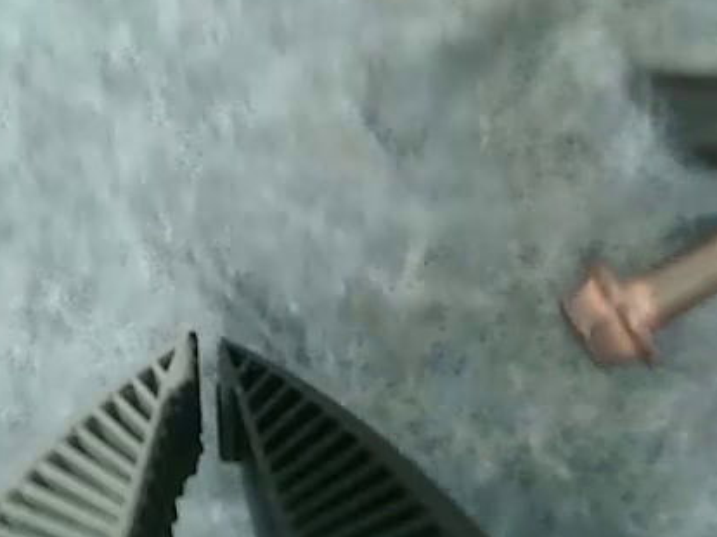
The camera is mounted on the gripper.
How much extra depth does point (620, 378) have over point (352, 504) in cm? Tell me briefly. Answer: Roughly 5.1 centimeters.
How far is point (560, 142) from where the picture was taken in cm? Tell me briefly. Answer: Maybe 15.4 centimeters.
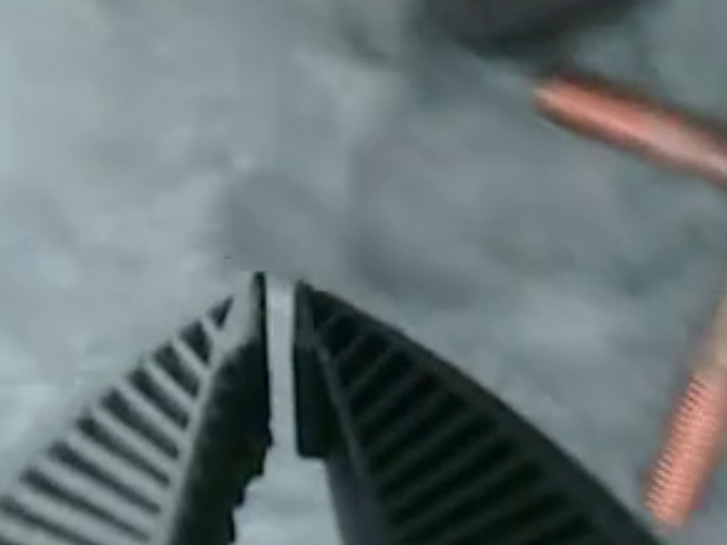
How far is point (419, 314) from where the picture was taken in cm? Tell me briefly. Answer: Maybe 19.6 centimeters.
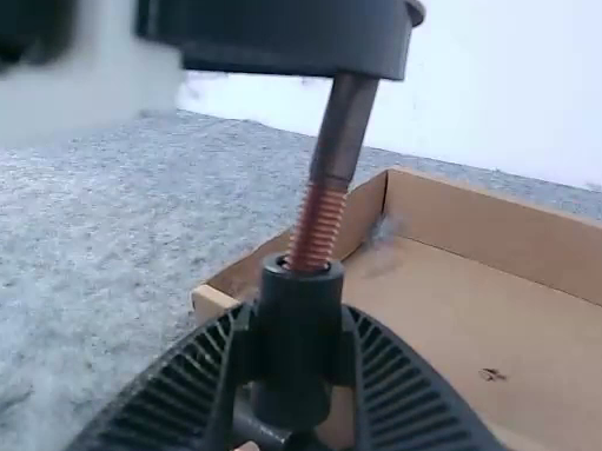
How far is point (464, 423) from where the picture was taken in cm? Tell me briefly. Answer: Maybe 8.3 centimeters.
